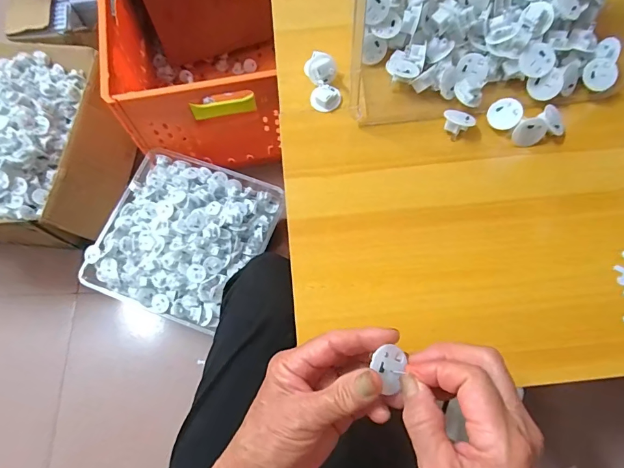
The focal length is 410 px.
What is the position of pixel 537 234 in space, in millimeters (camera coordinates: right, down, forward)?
(222, 1, 399)

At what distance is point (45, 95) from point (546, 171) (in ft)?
3.124

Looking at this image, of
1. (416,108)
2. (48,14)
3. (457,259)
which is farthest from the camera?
(48,14)

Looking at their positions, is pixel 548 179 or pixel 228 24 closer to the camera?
pixel 548 179

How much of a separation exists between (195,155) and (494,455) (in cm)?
83.2

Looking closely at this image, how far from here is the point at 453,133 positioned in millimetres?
426

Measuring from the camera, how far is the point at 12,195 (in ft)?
2.547

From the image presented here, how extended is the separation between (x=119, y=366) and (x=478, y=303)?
78.8 centimetres

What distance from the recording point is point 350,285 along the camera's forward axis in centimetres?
37.6

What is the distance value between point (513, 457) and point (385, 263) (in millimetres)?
197

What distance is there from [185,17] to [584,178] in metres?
0.866

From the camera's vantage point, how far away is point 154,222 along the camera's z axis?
2.503 ft

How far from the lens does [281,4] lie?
50.9cm

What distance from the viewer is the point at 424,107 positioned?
0.446 m

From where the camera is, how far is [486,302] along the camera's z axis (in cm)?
37.6

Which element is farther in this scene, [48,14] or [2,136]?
[48,14]

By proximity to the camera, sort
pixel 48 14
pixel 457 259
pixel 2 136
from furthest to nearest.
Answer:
pixel 48 14, pixel 2 136, pixel 457 259

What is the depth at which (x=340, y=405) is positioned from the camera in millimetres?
263

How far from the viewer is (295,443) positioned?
0.262 metres

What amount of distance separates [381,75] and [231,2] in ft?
2.169

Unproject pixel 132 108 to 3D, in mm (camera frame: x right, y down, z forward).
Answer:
(-324, -226, 730)

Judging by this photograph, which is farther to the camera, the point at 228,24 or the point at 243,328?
the point at 228,24

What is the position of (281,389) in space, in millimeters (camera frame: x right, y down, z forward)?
(-22, 109, 285)
